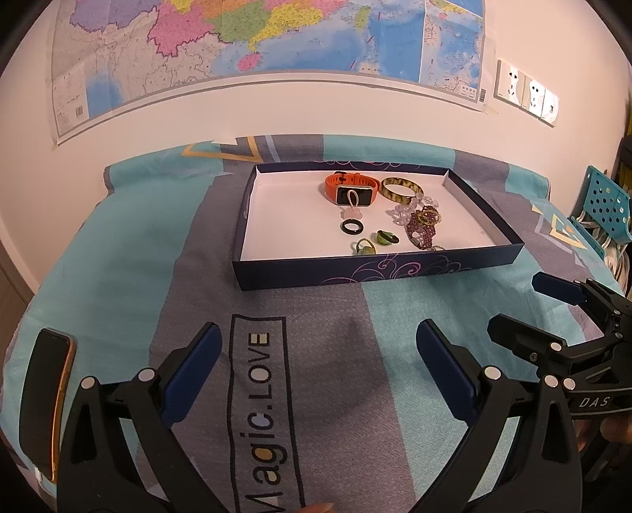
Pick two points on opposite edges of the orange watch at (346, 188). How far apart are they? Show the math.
True span ≈ 6.2 cm
Edge pixels: (324, 186), (377, 191)
Apparent span = √((377 - 324)² + (191 - 186)²) = 53 px
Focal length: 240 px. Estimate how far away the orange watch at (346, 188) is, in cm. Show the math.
Depth = focal length × true span / apparent span = 240 × 6.2 / 53 = 28.1 cm
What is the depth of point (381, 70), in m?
0.30
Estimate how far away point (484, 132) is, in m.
0.36
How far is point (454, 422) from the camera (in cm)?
11.1
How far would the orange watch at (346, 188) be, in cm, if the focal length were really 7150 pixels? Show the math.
Depth = focal length × true span / apparent span = 7150 × 6.2 / 53 = 836.4 cm
